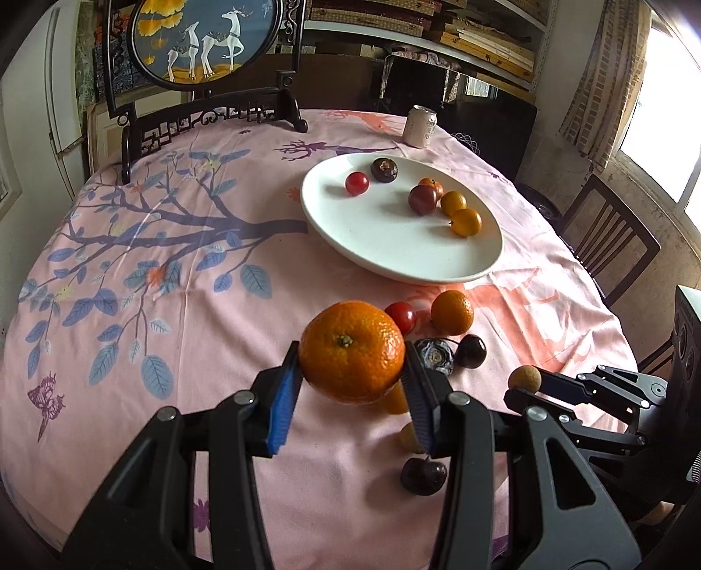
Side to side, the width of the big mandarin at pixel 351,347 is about 41 millimeters.
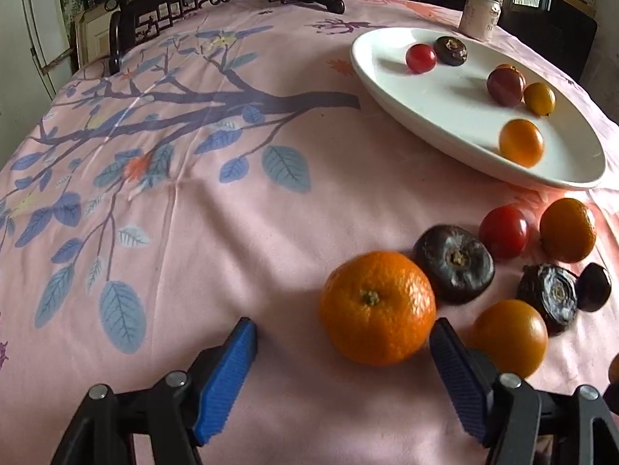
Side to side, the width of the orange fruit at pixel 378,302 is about 42 millimeters.
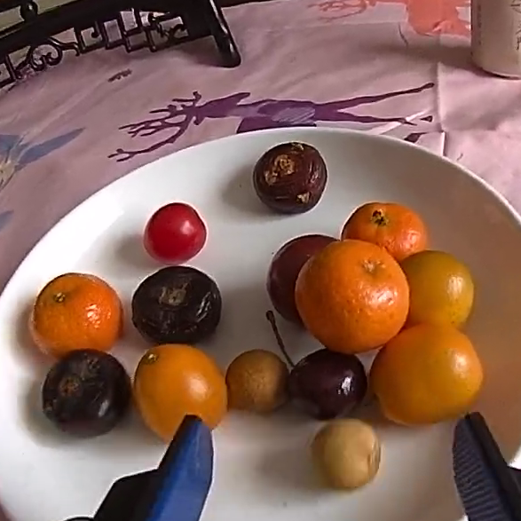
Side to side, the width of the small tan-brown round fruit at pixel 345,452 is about 23 millimeters.
